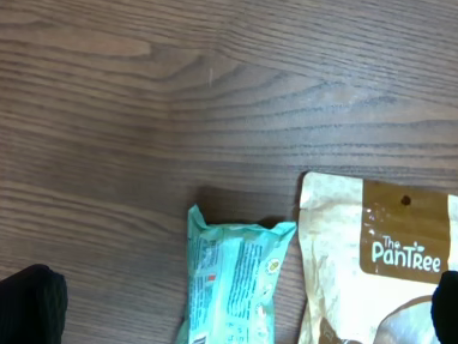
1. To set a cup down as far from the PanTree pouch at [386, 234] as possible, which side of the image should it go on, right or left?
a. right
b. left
b.
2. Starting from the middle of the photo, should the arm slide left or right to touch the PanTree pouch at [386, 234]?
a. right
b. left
a.
